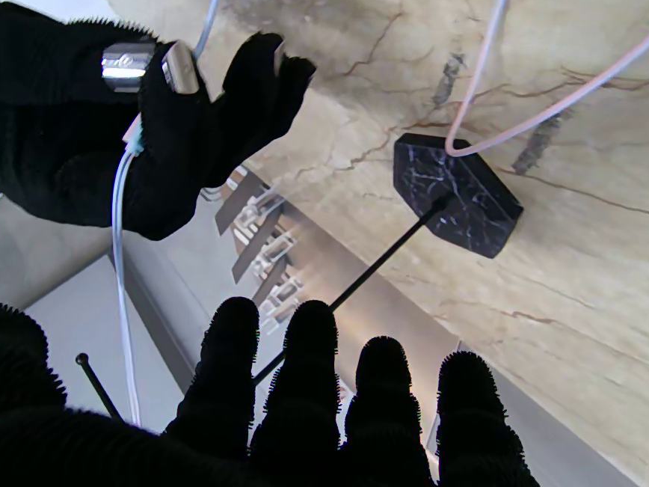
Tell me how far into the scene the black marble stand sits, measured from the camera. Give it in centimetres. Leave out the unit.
24
